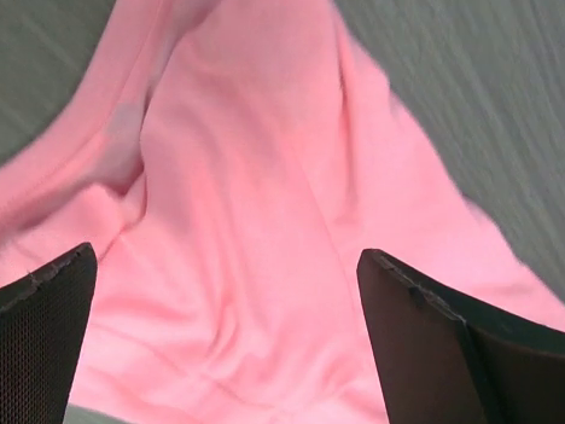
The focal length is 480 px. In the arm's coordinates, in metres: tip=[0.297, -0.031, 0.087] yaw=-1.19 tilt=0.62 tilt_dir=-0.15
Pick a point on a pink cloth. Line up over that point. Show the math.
Pink cloth: at (233, 150)
Going straight down, the gripper lands at: (173, 187)
Offset right in the picture: about 0.028 m
Offset up in the picture: about 0.016 m
Picture right, in the arm's axes = (cos(yaw), sin(yaw)) = (cos(-1.19), sin(-1.19)) = (0.372, -0.928)
Picture up, in the arm's axes = (-sin(yaw), cos(yaw)) = (0.928, 0.372)
Move = offset right * picture right + offset up * picture up = 0.028 * (0.372, -0.928) + 0.016 * (0.928, 0.372) = (0.025, -0.020) m
Goal = tip + move = (0.297, -0.031) + (0.025, -0.020) = (0.322, -0.051) m
Length of the move = sqrt(0.025^2 + (-0.020)^2) = 0.032 m
Lined up before moving (within 0.02 m)? 0.032 >= 0.02, so no
